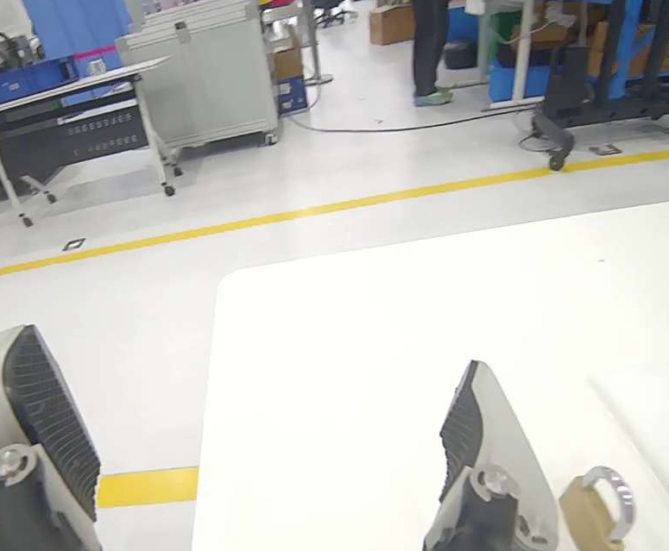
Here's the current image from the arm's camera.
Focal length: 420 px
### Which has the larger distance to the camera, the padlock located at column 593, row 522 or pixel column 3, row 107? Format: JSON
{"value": "pixel column 3, row 107"}

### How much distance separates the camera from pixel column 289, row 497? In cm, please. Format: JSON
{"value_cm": 28.7}

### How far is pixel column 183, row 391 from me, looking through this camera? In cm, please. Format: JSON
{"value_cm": 126.5}

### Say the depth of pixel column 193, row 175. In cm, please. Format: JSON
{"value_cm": 276.5}

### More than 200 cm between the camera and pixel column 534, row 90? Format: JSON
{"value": true}

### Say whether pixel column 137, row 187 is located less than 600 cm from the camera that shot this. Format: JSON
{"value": true}

